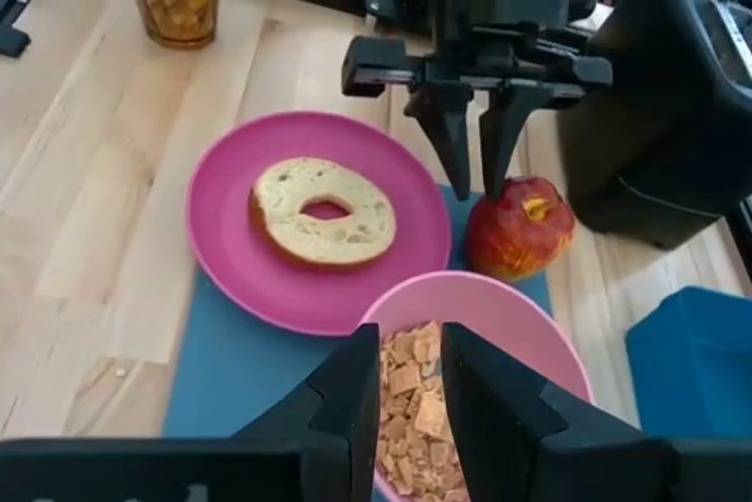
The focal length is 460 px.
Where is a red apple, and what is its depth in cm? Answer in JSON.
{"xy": [519, 226], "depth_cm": 31.6}
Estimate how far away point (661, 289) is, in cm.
43.6
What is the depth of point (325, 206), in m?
0.355
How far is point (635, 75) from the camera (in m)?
0.413
